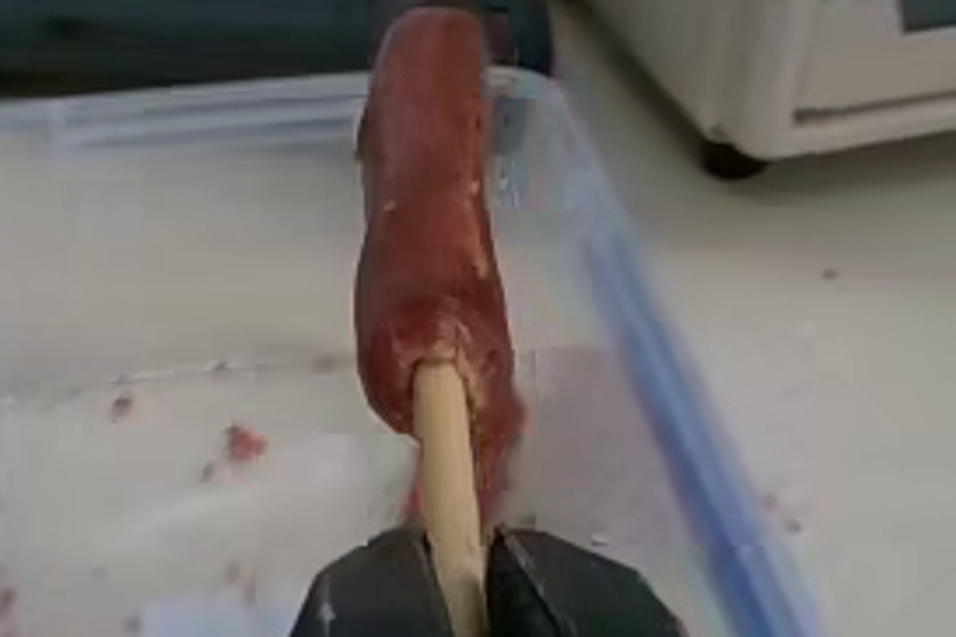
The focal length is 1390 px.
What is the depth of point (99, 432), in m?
0.30
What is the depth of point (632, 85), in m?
0.40
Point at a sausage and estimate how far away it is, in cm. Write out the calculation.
Location: (425, 288)
Opposite edges: (359, 274), (495, 260)
Size in pixels = sqrt((495 - 359)**2 + (274 - 260)**2) = 137 px
Real size ~ 1.4 cm
Distance = focal length * real size / size in pixels = 1390 * 1.4 / 137 = 14.2 cm
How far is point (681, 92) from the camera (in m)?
0.36
